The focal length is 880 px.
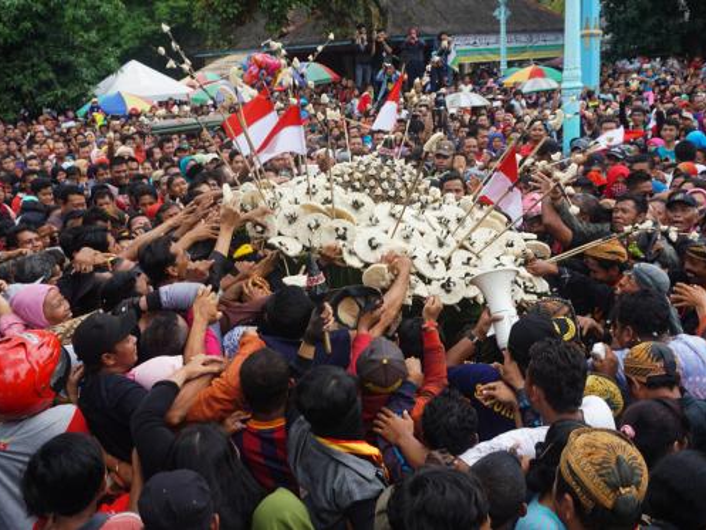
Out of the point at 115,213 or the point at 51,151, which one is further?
the point at 51,151

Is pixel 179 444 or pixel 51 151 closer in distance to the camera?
pixel 179 444

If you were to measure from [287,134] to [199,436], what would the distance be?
261 centimetres

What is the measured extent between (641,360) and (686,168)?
523 cm

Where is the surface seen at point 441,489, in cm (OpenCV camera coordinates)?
(24, 62, 244)

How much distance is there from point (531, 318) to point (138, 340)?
1.92 m

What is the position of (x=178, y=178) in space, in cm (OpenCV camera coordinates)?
(-175, -87, 873)

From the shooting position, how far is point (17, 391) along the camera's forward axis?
3122 millimetres

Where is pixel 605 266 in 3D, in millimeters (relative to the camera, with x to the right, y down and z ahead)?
(1543, 9, 5378)

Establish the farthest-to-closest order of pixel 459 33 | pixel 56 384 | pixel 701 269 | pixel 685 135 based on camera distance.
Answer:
1. pixel 459 33
2. pixel 685 135
3. pixel 701 269
4. pixel 56 384

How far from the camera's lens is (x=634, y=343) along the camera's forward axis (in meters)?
4.18

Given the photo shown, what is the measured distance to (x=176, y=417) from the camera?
320 cm

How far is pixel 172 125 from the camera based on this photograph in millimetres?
16261

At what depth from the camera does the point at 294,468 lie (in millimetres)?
3078

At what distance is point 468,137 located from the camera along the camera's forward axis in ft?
39.0

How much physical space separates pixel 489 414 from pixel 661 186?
515cm

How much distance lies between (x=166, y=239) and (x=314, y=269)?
877mm

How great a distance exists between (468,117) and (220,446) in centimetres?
1313

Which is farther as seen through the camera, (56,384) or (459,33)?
(459,33)

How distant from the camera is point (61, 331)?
4330 mm

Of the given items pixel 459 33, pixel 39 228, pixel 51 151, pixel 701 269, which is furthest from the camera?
pixel 459 33

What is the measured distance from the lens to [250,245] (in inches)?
203

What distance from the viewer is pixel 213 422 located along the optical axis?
321 centimetres
